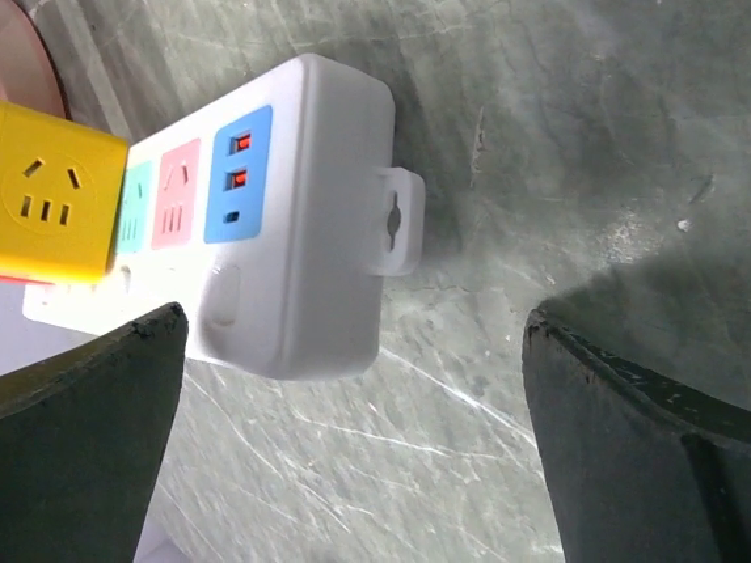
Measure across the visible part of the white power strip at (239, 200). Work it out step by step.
True span ≈ 7.9 cm
Edge pixels: (201, 359), (272, 69)
Span in the image = √((272 − 201)² + (359 − 69)²) = 299 px
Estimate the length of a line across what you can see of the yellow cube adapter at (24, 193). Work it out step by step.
True span ≈ 6.0 cm
Edge pixels: (1, 275), (47, 115)
Span in the image = √((47 − 1)² + (275 − 115)²) = 166 px
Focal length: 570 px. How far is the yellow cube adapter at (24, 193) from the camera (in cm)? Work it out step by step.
Distance = focal length × true span ÷ span in the image = 570 × 6.0 ÷ 166 = 20.6 cm
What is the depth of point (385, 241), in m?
0.144
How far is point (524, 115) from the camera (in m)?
0.130
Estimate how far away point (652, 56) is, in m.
0.106
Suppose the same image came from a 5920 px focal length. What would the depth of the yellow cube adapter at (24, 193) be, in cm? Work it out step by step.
Distance = focal length × true span ÷ span in the image = 5920 × 6.0 ÷ 166 = 214.0 cm
